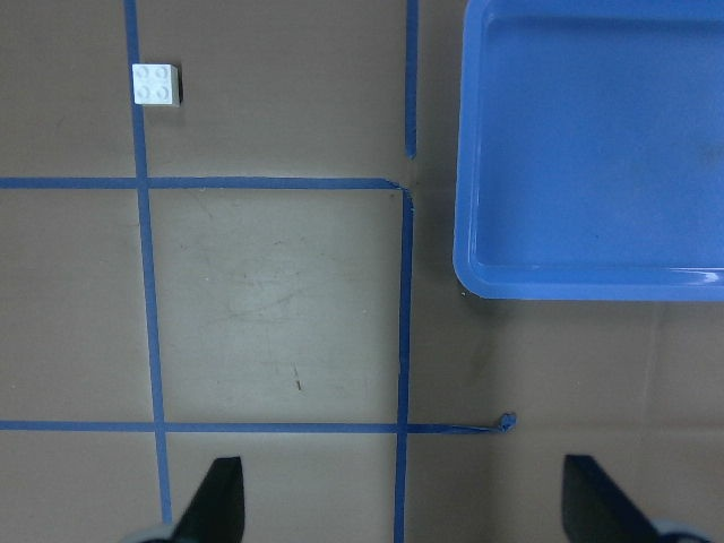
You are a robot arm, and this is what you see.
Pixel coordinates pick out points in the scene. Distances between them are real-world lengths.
The estimated distance from point (x=286, y=264) to point (x=87, y=241) is 7 inches.
The estimated distance from point (x=152, y=368) to point (x=571, y=298) is 16 inches.
The estimated distance from point (x=89, y=136) to point (x=411, y=244) is 12 inches.
Point (x=87, y=241) is at a depth of 19 inches.
Point (x=152, y=368) has a depth from the camera of 20 inches.
